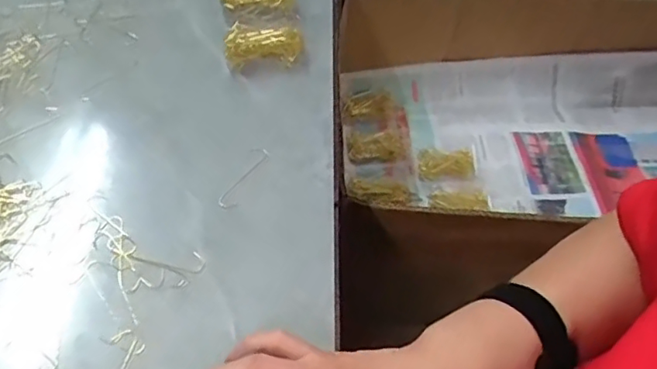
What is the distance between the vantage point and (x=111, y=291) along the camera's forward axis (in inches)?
14.72

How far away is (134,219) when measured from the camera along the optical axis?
40.9 centimetres

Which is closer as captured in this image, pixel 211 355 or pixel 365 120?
pixel 211 355

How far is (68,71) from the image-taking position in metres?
0.504

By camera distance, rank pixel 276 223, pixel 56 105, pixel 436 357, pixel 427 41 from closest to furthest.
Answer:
1. pixel 436 357
2. pixel 276 223
3. pixel 56 105
4. pixel 427 41

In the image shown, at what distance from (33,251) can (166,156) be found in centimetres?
11.7

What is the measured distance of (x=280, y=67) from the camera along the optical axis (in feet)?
1.714

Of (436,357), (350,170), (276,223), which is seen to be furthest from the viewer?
(350,170)

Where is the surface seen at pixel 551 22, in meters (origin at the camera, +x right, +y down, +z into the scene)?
(0.265, -0.192, 0.670)

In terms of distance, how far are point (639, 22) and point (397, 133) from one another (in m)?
0.321

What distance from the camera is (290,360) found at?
0.325 m

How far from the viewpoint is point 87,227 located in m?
0.402

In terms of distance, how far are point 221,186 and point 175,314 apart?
0.361 ft

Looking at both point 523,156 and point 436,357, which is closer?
point 436,357

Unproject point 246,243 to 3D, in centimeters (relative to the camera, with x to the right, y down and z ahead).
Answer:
(-6.0, 4.3, 41.2)

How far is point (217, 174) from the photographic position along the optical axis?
1.454 ft

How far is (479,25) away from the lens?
0.809 meters

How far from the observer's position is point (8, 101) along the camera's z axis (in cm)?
47.5

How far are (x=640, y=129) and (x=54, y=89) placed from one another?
0.749 m

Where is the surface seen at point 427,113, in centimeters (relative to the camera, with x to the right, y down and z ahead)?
(14.9, -10.7, 84.7)

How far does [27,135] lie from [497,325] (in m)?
0.386

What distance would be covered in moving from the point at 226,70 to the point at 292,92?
0.066 meters

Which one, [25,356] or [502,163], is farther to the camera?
[502,163]
